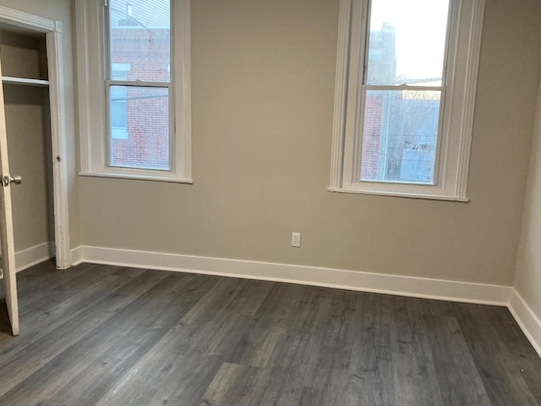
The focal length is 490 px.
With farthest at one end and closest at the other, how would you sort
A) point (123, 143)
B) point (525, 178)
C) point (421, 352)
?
point (123, 143)
point (525, 178)
point (421, 352)

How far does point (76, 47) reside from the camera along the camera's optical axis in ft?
13.5

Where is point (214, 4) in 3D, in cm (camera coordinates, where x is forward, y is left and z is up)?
(389, 44, 156)

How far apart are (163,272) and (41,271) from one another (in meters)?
1.00

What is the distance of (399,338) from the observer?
312cm

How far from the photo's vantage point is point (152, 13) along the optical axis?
407 centimetres

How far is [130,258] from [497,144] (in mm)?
3133

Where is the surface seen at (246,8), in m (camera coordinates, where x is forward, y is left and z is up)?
(3.85, 0.19, 1.51)

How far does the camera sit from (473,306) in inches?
145

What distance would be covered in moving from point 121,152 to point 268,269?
1.64 meters

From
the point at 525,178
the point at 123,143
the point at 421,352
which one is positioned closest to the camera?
the point at 421,352

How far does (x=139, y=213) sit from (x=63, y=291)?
941 millimetres

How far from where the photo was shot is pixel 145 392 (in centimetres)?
240

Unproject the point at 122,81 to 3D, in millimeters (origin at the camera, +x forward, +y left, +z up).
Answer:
(4166, 1248, 1024)

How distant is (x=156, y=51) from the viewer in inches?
161

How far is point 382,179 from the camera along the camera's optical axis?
3.91 m

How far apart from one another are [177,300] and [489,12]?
301cm

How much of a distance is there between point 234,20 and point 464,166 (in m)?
2.08

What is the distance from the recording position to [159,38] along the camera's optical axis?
4069mm

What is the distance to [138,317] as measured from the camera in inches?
130

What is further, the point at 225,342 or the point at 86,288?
the point at 86,288

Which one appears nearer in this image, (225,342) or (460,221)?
(225,342)
